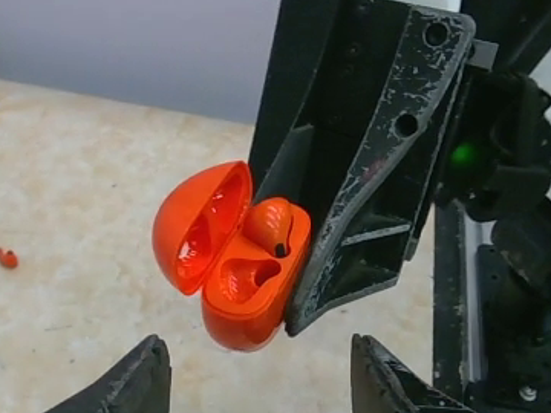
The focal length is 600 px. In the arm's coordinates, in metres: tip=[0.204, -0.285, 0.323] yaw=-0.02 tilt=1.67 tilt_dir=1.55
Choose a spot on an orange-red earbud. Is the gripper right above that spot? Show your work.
Orange-red earbud: at (268, 224)
Spot straight below the gripper: below the image
Gap right in the image ≈ 0.001 m
Gap up in the image ≈ 0.039 m
Image right, in the arm's axes = (cos(yaw), sin(yaw)) = (cos(-0.02), sin(-0.02)) = (1.000, -0.020)
Image up, in the arm's axes = (-sin(yaw), cos(yaw)) = (0.020, 1.000)
Move = gap right × image right + gap up × image up = 0.001 × (1.000, -0.020) + 0.039 × (0.020, 1.000) = (0.002, 0.039) m
Goal = tip + move = (0.204, -0.285) + (0.002, 0.039) = (0.206, -0.246) m
Distance to move = √(0.002² + 0.039²) = 0.039 m
Lined up (within 0.02 m)? 0.039 ≥ 0.02, so no
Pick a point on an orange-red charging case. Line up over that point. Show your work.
Orange-red charging case: at (204, 250)
Spot straight below the gripper: below the image
Gap right in the image ≈ -0.017 m
Gap up in the image ≈ 0.030 m
Image right, in the arm's axes = (cos(yaw), sin(yaw)) = (cos(-0.02), sin(-0.02)) = (1.000, -0.020)
Image up, in the arm's axes = (-sin(yaw), cos(yaw)) = (0.020, 1.000)
Move = gap right × image right + gap up × image up = -0.017 × (1.000, -0.020) + 0.030 × (0.020, 1.000) = (-0.016, 0.030) m
Goal = tip + move = (0.204, -0.285) + (-0.016, 0.030) = (0.188, -0.255) m
Distance to move = √((-0.016)² + 0.030²) = 0.034 m
Lined up before moving (within 0.02 m)? 0.034 ≥ 0.02, so no
